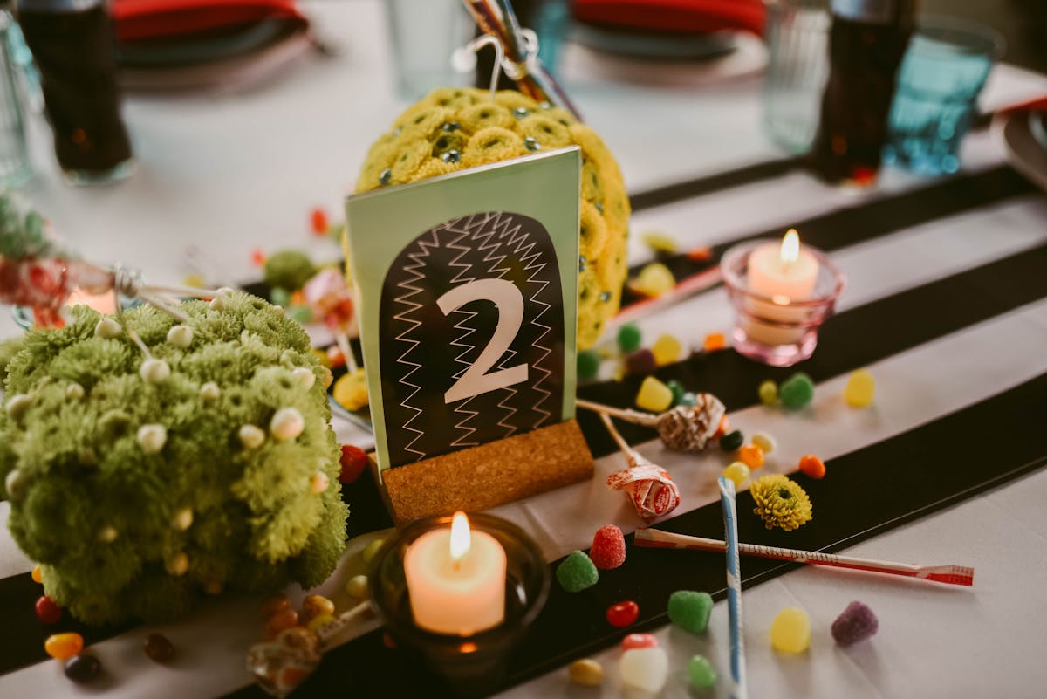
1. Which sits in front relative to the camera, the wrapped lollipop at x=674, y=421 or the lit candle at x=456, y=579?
the lit candle
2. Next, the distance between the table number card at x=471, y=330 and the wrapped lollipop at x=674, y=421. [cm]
11.7 centimetres
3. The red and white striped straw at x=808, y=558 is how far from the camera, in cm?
52.2 centimetres
